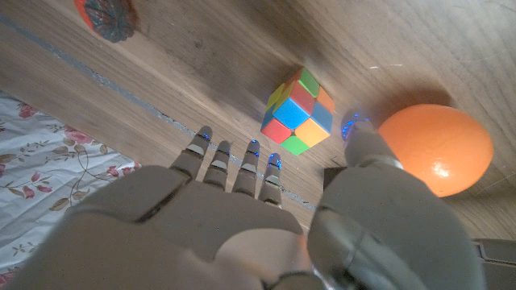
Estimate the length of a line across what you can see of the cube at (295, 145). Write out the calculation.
True size ≈ 2.0 cm
Opposite edges: (287, 139), (303, 152)
Apparent size = √((303 − 287)² + (152 − 139)²) = 21 px
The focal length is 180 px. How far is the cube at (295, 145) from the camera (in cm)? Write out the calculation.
Depth = focal length × true size ÷ apparent size = 180 × 2.0 ÷ 21 = 17.1 cm
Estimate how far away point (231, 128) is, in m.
0.27
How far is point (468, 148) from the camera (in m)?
0.12
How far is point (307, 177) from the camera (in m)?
0.30
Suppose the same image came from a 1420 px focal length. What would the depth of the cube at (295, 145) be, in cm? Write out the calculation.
Depth = focal length × true size ÷ apparent size = 1420 × 2.0 ÷ 21 = 135.2 cm
